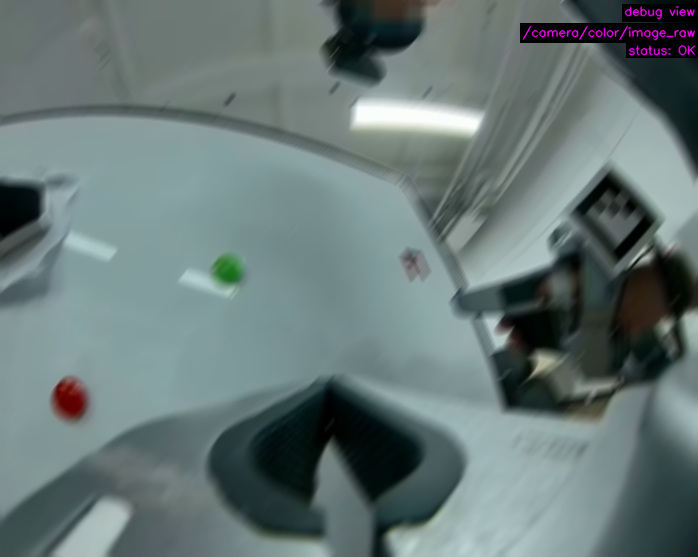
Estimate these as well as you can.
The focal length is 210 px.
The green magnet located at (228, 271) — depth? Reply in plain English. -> 19.0 cm, roughly.
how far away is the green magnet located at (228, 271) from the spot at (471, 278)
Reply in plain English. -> About 415.9 cm.
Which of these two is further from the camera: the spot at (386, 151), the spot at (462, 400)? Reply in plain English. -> The spot at (386, 151) lies farther out.
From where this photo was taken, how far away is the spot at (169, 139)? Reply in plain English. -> 24.0 cm or so.
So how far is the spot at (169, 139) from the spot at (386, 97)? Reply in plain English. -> My estimate is 253.3 cm.
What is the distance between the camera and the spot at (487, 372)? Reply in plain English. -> The depth is 35.1 cm.
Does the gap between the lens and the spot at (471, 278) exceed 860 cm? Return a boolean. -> False
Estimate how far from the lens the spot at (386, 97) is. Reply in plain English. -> Close to 189.4 cm.
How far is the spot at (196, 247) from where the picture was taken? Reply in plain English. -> Roughly 19.2 cm from the viewpoint.
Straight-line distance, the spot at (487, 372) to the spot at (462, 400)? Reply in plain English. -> The distance is about 11.2 cm.
